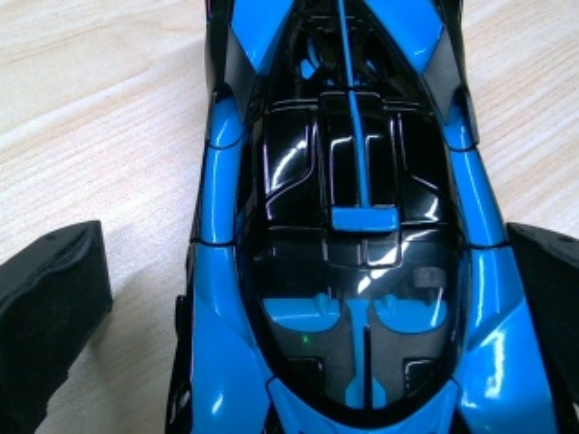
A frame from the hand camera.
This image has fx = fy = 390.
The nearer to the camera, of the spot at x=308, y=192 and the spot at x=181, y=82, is the spot at x=308, y=192.
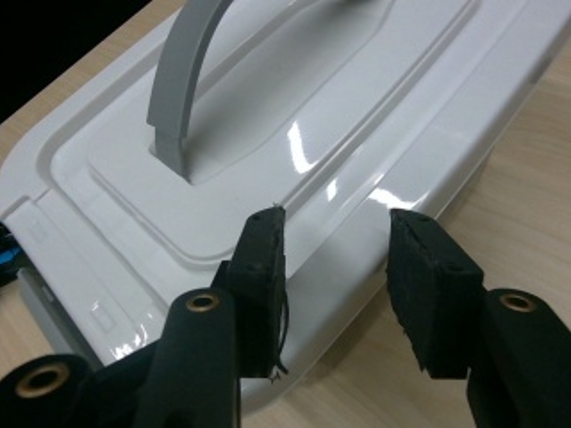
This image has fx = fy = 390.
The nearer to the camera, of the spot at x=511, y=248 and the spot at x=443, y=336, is the spot at x=443, y=336.
